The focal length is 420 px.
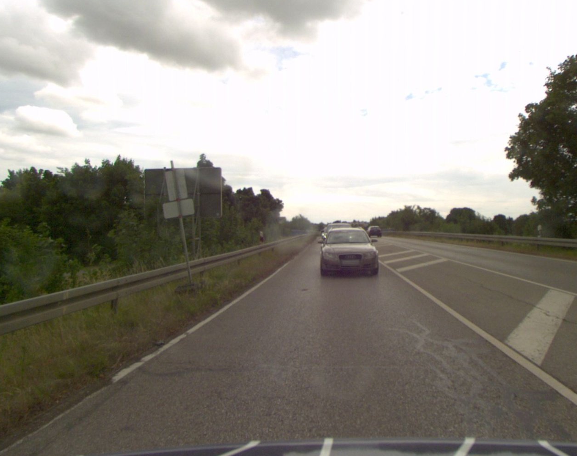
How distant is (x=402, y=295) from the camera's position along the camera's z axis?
9132 mm

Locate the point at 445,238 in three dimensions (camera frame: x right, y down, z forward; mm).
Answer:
(13339, 941, 33894)

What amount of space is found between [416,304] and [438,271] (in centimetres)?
567

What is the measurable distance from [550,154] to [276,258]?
1306 cm

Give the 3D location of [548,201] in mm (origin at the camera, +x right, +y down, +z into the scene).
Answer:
(13957, -1380, 20893)

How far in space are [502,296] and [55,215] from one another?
34521 millimetres

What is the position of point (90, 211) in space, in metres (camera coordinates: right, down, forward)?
(-16.84, -1.42, 38.22)

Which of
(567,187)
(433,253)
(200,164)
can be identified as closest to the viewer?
(567,187)

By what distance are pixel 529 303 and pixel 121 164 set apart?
35988 millimetres

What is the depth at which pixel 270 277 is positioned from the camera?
1356 centimetres

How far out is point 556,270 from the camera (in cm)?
1214

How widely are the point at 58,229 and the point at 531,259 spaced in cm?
3326

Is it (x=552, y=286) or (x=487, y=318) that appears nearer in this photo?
(x=487, y=318)

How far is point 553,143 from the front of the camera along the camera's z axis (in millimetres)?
17905

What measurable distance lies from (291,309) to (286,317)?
73 cm

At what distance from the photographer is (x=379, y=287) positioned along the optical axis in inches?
410

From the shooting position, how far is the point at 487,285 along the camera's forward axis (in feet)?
32.8

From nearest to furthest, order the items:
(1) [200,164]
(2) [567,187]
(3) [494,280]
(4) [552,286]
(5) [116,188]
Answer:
(4) [552,286], (3) [494,280], (2) [567,187], (1) [200,164], (5) [116,188]

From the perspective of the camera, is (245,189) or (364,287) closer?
(364,287)

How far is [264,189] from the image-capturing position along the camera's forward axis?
64890 millimetres

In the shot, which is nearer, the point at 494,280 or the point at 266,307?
the point at 266,307

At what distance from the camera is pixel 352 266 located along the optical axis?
38.8 ft

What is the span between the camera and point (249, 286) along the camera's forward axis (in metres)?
11.1
